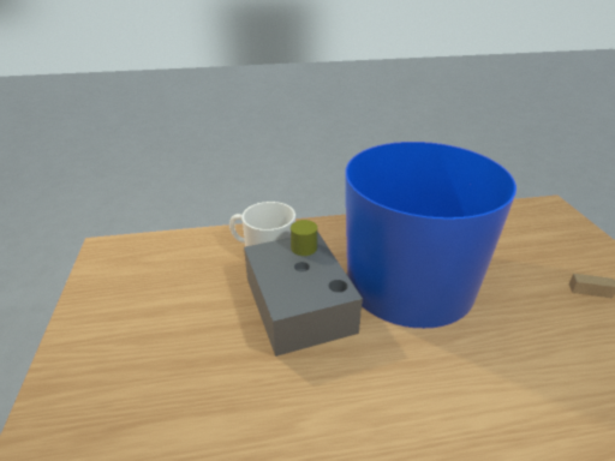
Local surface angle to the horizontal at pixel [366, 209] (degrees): 87
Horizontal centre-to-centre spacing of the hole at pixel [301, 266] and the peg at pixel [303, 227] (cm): 5.2
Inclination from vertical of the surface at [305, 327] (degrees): 0
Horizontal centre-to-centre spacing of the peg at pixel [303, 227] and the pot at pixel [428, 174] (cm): 19.4
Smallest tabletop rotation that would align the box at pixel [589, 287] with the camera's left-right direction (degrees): 13
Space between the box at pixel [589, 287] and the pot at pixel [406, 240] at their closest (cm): 16.6
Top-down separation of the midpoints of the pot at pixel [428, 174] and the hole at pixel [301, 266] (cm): 20.3
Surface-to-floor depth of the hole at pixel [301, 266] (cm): 1.5
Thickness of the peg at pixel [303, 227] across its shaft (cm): 4.6
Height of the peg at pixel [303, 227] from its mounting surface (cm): 4.4
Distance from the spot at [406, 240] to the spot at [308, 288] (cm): 17.1
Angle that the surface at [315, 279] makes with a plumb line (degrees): 90
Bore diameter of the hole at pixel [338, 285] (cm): 3.1
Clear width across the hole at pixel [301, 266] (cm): 2.6
